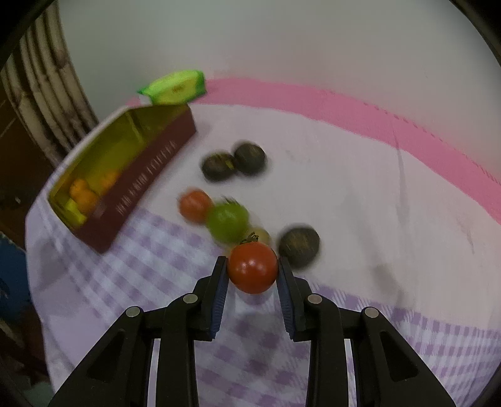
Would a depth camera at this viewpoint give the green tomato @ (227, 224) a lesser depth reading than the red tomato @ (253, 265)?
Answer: No.
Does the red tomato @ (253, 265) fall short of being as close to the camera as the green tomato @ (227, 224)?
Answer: No.
